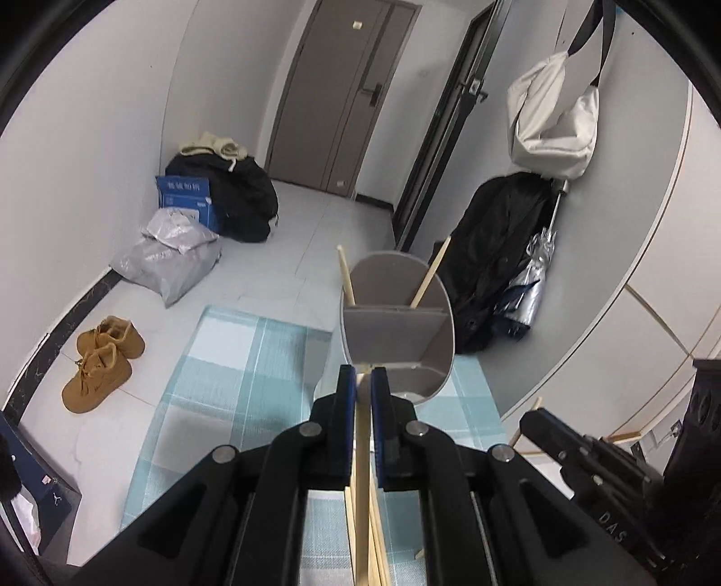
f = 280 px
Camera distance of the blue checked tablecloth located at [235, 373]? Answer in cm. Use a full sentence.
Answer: Seen from the camera, the blue checked tablecloth located at [235, 373] lies at a depth of 29.7 cm.
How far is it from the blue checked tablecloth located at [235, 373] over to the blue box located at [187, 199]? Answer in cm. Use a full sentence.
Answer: The 3D distance between the blue checked tablecloth located at [235, 373] and the blue box located at [187, 199] comes to 107.0 cm.
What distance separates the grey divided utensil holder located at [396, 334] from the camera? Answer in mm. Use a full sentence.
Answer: The grey divided utensil holder located at [396, 334] appears at a camera distance of 255 mm.
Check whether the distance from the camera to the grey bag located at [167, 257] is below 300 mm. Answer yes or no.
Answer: no
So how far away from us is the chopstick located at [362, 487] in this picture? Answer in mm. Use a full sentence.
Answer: The estimated depth of the chopstick located at [362, 487] from the camera is 105 mm.
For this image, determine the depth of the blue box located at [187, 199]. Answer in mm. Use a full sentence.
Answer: The blue box located at [187, 199] is at a depth of 979 mm.
